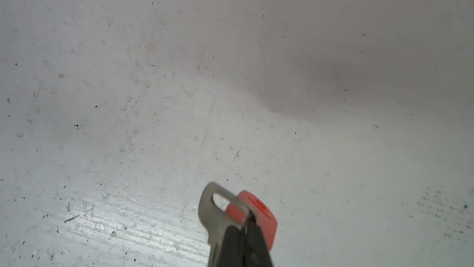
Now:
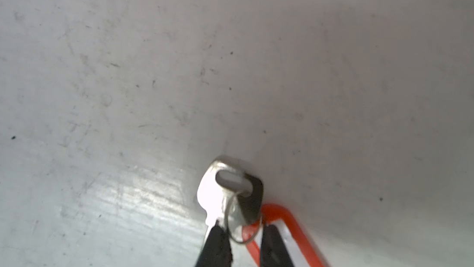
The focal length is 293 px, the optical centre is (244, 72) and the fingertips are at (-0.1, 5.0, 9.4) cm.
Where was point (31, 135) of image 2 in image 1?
[105, 104]
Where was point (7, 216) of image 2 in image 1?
[89, 152]
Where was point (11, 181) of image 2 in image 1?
[92, 131]
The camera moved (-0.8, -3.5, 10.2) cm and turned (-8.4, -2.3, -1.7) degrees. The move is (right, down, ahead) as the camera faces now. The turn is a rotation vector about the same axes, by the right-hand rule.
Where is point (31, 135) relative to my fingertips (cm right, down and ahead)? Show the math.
Same point in image 1: (105, 104)
Lens distortion: small
Corrected for the turn = (105, 104) rotated by (8.4, 2.3, 1.7) degrees = (119, 57)
Shift in x = 119 - 31 = 88 px
Pixels from centre = 119 - 244 = -125 px
Depth = (focal length × move right - pixels from centre × move ahead) / shift = (293 × (-0.8) - (-125) × 10.2) / 88 = (-234.4 - (-1275)) / 88 = 1040.6 / 88 = 11.8 cm
Right of the camera ≈ -8.6 cm
Down from the camera ≈ 2.4 cm
Offset = (right, down, depth) - fingertips = (-8.6, 2.4, 11.8) - (-0.1, 5.0, 9.4) = (-8.5, -2.6, 2.4) cm
Between the fingers? no
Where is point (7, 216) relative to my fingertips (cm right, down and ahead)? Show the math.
Same point in image 1: (89, 152)
Lens distortion: small
Corrected for the turn = (89, 152) rotated by (8.4, 2.3, 1.7) degrees = (106, 102)
Shift in y = 102 - 216 = -114 px
Pixels from centre = 102 - 72 = 30 px
Depth = (focal length × move down - pixels from centre × move ahead) / shift = (293 × (-3.5) - 30 × 10.2) / (-114) = (-1025.5 - 306) / (-114) = -1331.5 / (-114) = 11.7 cm
Right of the camera ≈ -9.5 cm
Down from the camera ≈ 5.5 cm
Offset = (right, down, depth) - fingertips = (-9.5, 5.5, 11.7) - (-0.1, 5.0, 9.4) = (-9.4, 0.5, 2.3) cm
Between the fingers? no
